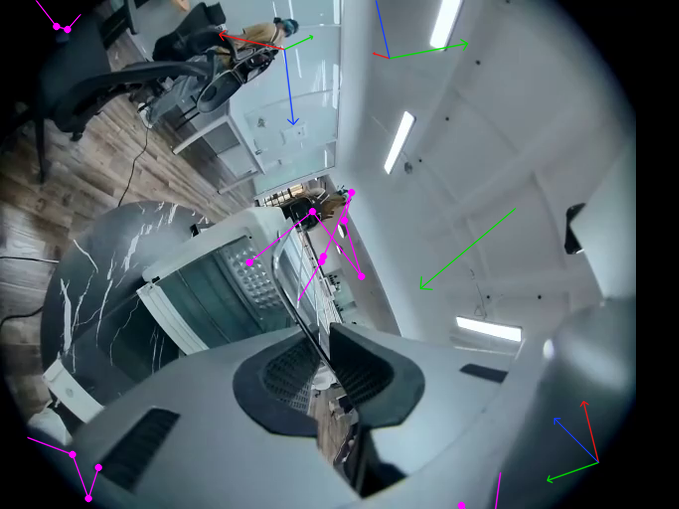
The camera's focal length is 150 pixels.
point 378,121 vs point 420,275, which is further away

point 420,275

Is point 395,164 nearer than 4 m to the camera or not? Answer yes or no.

Yes

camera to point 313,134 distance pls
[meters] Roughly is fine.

2.5

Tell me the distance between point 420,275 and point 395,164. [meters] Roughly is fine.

2.6

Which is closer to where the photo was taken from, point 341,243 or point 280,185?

point 280,185

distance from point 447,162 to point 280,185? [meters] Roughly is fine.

3.6

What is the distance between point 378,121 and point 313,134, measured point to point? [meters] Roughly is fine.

1.3

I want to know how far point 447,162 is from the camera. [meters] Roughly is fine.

1.9

